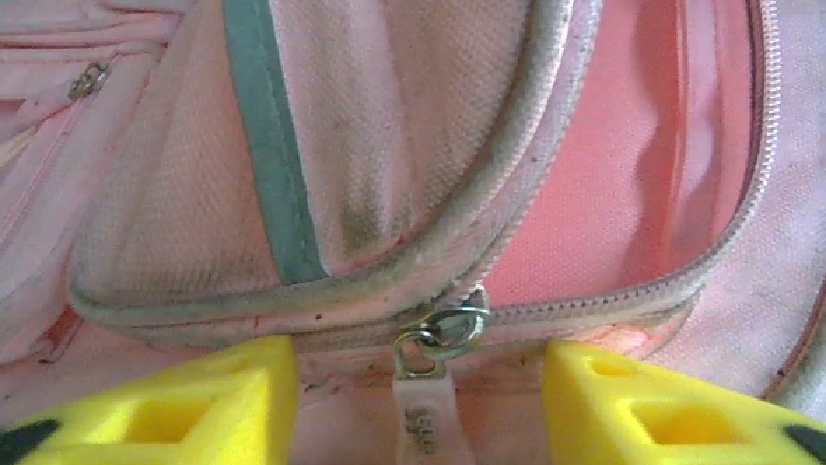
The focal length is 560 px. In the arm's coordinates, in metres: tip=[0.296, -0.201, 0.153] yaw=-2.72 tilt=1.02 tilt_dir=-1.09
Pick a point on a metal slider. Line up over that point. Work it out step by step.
Metal slider: at (444, 332)
Spot straight below the gripper: (418, 368)
Error right in the picture ≈ 0.004 m
Error up in the picture ≈ 0.005 m
Picture right, in the arm's axes = (cos(yaw), sin(yaw)) = (cos(-2.72), sin(-2.72)) = (-0.912, -0.409)
Picture up, in the arm's axes = (-sin(yaw), cos(yaw)) = (0.409, -0.912)
Move = error right * picture right + error up * picture up = 0.004 * (-0.912, -0.409) + 0.005 * (0.409, -0.912) = (-0.002, -0.006) m
New position = tip + move = (0.296, -0.201) + (-0.002, -0.006) = (0.294, -0.207) m
Length of the move = sqrt((-0.002)^2 + (-0.006)^2) = 0.006 m
Lined up before the move (within 0.02 m)? 0.006 < 0.02, so yes
